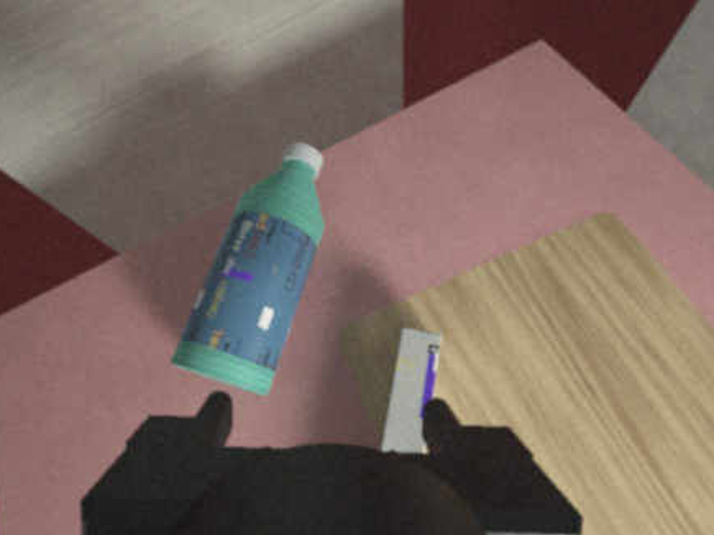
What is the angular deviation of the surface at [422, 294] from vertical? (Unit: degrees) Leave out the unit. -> 88
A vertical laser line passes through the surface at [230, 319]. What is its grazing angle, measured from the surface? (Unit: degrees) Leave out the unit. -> 77
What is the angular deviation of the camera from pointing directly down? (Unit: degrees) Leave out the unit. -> 24
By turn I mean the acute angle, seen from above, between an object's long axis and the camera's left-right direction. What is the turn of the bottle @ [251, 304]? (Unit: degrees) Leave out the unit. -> 74
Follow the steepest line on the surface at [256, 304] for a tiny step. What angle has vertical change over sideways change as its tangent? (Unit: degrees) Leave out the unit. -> 34
